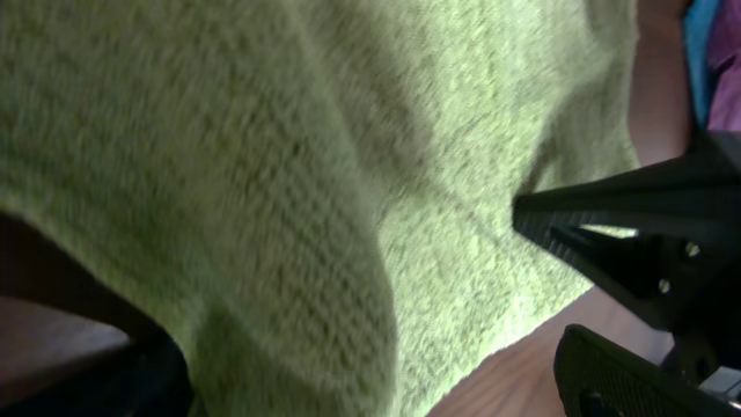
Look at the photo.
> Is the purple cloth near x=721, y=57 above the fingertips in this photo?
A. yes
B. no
A
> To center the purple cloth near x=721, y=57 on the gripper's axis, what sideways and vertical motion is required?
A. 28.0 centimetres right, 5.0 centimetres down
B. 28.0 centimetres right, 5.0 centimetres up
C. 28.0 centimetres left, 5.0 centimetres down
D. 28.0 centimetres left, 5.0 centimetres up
B
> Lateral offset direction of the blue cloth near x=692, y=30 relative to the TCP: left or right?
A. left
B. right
B
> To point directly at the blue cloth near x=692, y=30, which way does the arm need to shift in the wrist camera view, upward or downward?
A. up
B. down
A
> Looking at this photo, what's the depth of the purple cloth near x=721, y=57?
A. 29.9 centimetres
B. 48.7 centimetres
A
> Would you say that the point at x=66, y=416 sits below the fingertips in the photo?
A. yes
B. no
A
